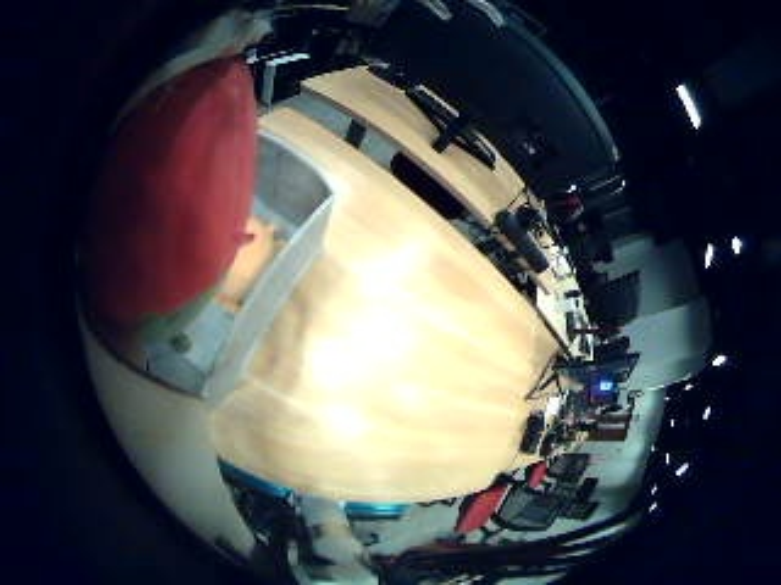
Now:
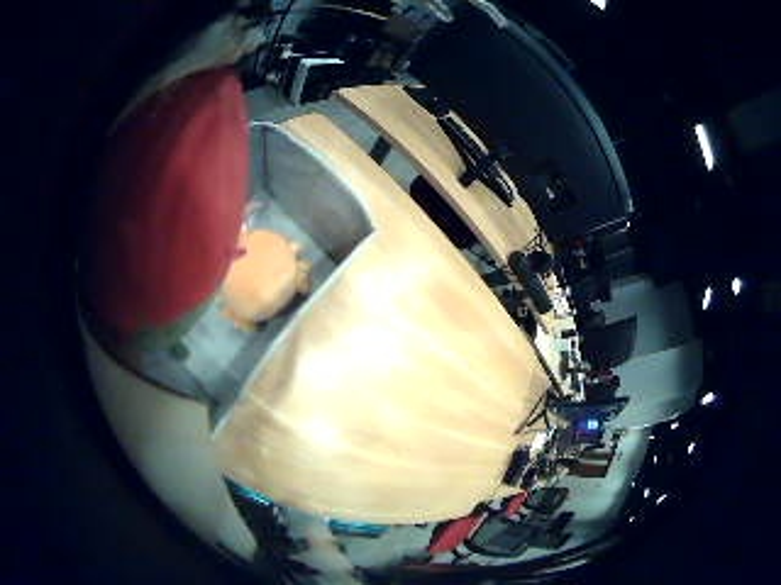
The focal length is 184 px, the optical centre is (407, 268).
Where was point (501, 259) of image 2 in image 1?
[489, 222]
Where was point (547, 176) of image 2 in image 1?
[525, 132]
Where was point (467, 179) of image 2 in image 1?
[441, 144]
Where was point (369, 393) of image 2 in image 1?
[367, 366]
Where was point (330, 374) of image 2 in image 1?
[326, 350]
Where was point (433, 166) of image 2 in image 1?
[405, 138]
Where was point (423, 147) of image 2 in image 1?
[394, 121]
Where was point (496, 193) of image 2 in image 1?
[475, 156]
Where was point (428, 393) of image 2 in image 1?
[428, 362]
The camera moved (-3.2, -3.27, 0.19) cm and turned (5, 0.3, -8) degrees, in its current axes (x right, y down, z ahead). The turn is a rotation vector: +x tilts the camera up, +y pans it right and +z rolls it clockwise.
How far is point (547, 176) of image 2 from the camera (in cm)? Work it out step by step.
In image 1: (525, 132)
Lens distortion: too large to triangulate
Depth by eye ~ 45.0 cm
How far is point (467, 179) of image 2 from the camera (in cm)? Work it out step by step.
In image 1: (441, 144)
Lens distortion: too large to triangulate
Depth by eye ~ 50.2 cm
